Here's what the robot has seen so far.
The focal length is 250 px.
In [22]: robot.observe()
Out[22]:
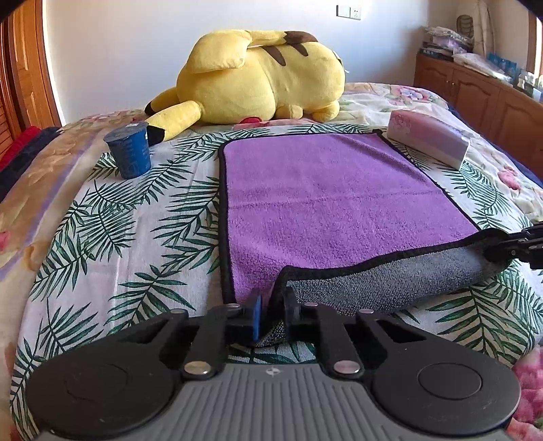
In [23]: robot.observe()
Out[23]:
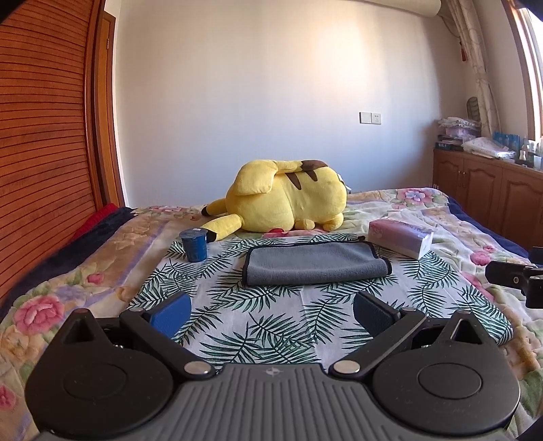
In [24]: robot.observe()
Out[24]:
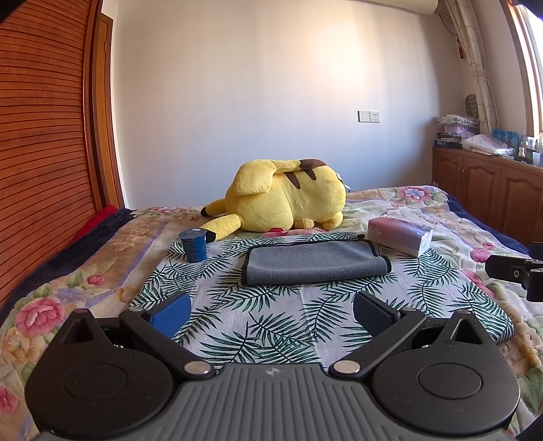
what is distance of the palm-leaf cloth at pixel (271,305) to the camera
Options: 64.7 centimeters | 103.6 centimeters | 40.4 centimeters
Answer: 40.4 centimeters
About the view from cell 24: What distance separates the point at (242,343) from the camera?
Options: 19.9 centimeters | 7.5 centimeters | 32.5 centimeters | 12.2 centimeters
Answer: 32.5 centimeters
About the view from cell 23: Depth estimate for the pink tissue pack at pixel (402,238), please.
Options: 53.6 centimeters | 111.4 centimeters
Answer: 53.6 centimeters
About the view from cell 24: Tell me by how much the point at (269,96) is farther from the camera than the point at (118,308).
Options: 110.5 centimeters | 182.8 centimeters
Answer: 110.5 centimeters
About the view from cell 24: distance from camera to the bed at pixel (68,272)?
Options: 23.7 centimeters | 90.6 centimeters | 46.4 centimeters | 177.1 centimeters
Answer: 46.4 centimeters
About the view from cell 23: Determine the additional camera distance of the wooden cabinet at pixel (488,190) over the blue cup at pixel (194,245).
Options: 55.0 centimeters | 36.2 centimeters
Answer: 55.0 centimeters
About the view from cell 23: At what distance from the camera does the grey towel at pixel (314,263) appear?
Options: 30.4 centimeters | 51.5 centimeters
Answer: 51.5 centimeters
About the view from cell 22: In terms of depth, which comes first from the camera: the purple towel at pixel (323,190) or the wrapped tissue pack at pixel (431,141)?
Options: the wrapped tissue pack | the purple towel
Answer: the purple towel
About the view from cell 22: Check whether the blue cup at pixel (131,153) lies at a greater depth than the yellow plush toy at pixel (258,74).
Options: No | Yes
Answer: No
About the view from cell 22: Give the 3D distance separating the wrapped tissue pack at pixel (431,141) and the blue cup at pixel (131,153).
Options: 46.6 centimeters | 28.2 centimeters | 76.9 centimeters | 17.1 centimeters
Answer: 46.6 centimeters
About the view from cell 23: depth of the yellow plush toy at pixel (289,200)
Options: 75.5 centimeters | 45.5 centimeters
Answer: 75.5 centimeters
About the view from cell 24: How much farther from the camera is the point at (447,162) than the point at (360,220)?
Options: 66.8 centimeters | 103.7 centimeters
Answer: 66.8 centimeters
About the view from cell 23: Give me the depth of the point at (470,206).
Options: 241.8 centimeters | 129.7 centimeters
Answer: 129.7 centimeters
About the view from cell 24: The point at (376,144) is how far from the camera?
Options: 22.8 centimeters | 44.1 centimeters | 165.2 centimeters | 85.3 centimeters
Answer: 165.2 centimeters
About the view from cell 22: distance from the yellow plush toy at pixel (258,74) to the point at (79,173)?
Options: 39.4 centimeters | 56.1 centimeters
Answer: 39.4 centimeters
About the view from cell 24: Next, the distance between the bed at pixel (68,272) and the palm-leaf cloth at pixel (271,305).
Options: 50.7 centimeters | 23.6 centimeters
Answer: 50.7 centimeters
